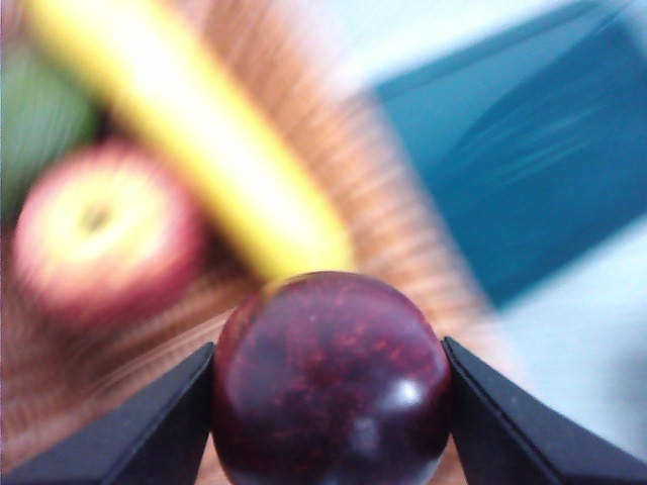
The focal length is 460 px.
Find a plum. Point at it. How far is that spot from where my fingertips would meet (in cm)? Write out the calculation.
Where the fingertips would meet: pixel (334, 353), depth ≈ 12.3 cm
Plum: pixel (331, 379), depth ≈ 9.9 cm
Ahead = object depth − fingertip depth = 9.9 − 12.3 = -2.4 cm
Right of the fingertips ≈ -0.1 cm
Down from the fingertips ≈ 0.0 cm
Straight-line distance = √(ahead² + right² + down²) = √((-2.4)² + (-0.1)² + 0.0²) = 2.4 cm
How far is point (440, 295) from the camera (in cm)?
19.8
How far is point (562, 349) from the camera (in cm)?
26.4
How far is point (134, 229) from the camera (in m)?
0.169
